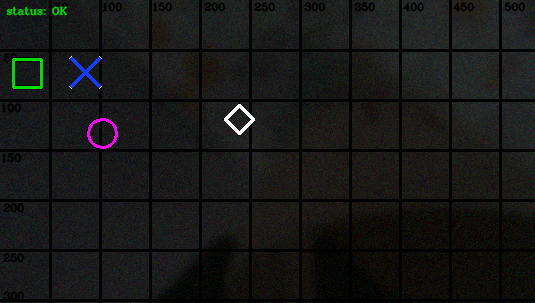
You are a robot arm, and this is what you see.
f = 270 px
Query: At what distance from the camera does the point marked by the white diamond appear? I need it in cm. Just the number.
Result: 20.6
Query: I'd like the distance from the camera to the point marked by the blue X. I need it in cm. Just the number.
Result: 21.8
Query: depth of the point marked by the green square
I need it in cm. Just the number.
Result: 19.8
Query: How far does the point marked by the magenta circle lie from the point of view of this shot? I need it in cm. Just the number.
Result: 21.5
